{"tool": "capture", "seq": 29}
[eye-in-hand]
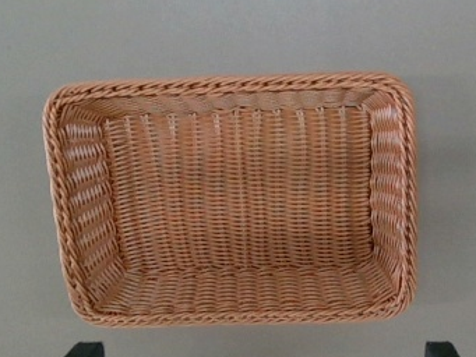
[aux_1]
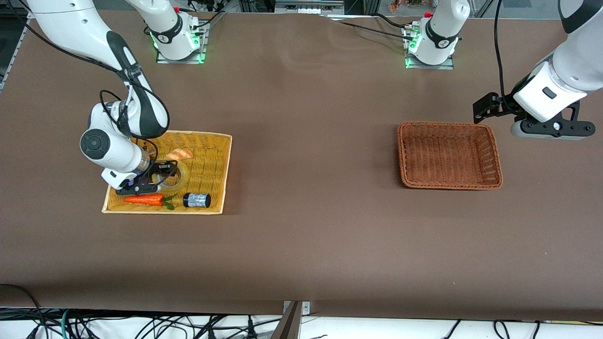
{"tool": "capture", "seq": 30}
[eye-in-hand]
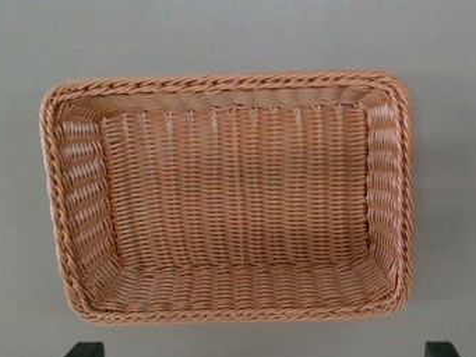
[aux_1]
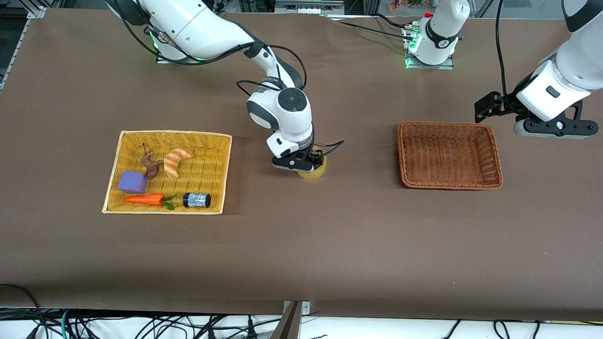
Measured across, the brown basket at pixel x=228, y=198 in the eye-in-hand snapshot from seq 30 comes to 234 mm.
